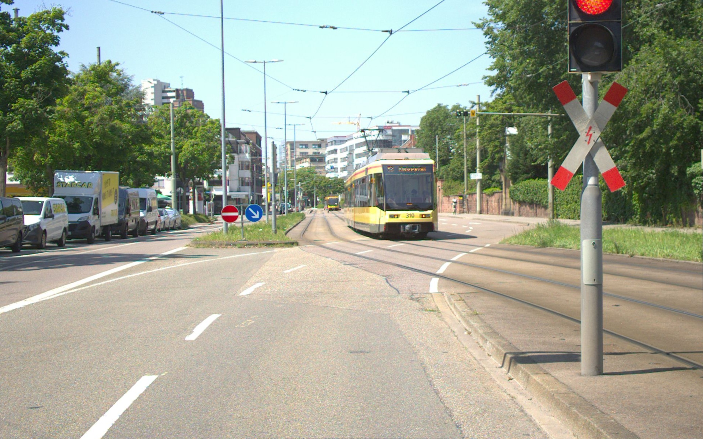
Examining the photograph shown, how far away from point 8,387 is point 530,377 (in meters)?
4.21

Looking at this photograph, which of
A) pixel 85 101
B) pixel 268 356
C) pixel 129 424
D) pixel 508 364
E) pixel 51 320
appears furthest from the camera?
pixel 85 101

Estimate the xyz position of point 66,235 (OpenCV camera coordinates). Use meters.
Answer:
(-10.76, 0.78, 47.68)

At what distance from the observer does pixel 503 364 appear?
11.3 m

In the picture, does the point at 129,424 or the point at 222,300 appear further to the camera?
the point at 222,300

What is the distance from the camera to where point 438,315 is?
15.9 metres

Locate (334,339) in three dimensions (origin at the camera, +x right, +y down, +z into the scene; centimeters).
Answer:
(-16, 132, 1337)

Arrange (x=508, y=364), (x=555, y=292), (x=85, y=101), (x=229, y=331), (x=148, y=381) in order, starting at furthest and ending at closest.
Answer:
(x=85, y=101) > (x=555, y=292) > (x=229, y=331) > (x=508, y=364) > (x=148, y=381)

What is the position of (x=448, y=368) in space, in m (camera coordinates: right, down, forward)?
(0.87, 1.34, 11.02)

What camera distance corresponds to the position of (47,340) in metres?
13.5

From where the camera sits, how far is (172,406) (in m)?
9.21

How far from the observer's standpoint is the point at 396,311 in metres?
16.6

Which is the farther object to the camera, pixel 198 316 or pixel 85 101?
pixel 85 101

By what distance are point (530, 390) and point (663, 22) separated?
136ft

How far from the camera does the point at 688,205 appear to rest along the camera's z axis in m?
50.2

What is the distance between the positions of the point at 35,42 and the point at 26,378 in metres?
42.3

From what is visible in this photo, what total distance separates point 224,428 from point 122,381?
2.31m

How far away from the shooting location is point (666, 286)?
1941 cm

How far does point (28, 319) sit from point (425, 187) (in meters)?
36.5

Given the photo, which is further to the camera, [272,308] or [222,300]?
[222,300]

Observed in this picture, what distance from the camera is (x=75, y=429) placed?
8.35 m

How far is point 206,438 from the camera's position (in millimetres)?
7978

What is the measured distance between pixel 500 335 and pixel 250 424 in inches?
189
